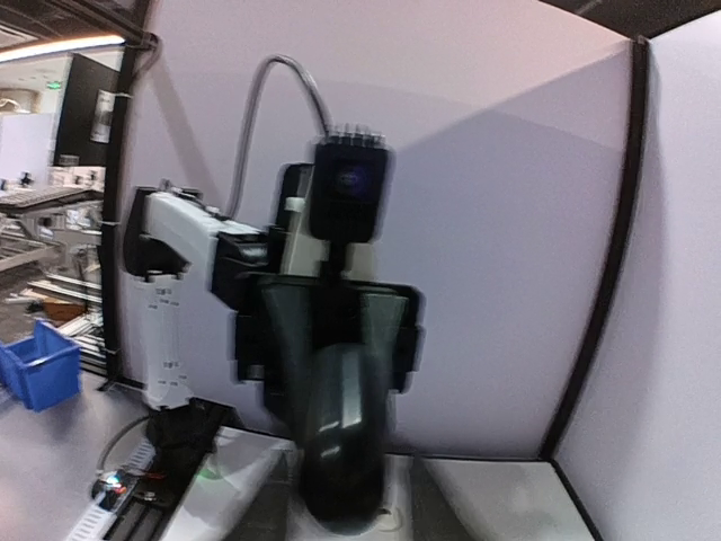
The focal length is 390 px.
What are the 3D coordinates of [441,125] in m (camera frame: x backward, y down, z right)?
(-0.629, -0.254, 0.158)

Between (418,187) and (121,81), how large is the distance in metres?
0.618

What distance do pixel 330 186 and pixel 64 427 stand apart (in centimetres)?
73.9

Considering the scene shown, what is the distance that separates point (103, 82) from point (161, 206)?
0.500 metres

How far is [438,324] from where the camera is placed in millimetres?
702

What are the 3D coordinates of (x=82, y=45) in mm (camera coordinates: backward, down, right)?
(-3656, -2997, -3555)

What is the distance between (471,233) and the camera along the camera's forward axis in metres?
0.666

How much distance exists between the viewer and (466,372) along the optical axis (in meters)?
0.721

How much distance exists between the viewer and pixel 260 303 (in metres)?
0.193

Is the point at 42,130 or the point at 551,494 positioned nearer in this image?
the point at 551,494

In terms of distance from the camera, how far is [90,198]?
780 millimetres

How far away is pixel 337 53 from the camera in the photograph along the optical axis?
0.607 meters

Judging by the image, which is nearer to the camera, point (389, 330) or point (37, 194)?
point (389, 330)

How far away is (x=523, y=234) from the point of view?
0.662 m

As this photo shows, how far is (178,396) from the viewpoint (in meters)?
0.510

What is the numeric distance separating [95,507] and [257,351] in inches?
19.76
